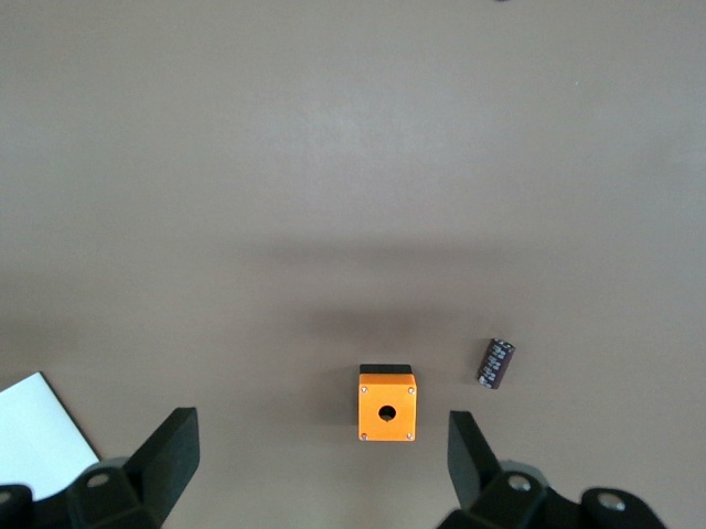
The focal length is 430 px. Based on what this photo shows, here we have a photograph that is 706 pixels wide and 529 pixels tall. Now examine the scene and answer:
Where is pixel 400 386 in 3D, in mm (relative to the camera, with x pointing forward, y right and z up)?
(534, 57, -150)

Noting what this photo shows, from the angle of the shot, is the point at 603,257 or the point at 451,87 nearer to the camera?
the point at 451,87

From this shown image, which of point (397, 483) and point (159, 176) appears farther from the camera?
point (397, 483)

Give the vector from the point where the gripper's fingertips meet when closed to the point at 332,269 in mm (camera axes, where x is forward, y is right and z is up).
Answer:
(405, -20, 55)

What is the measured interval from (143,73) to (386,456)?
611 mm

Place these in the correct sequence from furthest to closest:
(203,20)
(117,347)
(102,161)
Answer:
1. (117,347)
2. (102,161)
3. (203,20)

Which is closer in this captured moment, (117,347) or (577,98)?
(577,98)

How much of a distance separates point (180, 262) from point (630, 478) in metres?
0.716

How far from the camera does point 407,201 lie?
54.9 cm

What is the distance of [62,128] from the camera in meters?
0.540

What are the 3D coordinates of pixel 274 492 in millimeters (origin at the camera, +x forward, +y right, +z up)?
(638, -123, -341)

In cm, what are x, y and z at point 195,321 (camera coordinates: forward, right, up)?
(58.7, -22.0, -7.6)

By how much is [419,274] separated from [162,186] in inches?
13.97

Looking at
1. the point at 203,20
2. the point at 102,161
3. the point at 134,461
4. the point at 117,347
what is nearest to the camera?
the point at 134,461

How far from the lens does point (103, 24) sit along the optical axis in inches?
20.25

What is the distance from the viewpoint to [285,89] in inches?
20.67

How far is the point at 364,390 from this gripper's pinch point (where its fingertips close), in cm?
38.5

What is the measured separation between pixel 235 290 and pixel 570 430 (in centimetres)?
51.4

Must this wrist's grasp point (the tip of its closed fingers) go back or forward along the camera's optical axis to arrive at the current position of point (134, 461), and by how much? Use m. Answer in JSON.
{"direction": "back", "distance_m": 0.048}

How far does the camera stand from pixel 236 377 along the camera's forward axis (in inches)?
23.72

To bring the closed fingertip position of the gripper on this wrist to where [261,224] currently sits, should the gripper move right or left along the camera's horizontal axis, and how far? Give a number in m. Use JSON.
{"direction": "left", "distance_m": 0.112}

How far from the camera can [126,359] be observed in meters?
0.601

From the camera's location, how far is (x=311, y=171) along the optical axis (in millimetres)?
544

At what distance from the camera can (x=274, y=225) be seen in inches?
21.99

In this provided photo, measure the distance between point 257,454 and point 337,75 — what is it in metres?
0.537

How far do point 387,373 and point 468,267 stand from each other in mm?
177

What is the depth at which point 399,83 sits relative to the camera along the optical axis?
1.709 ft
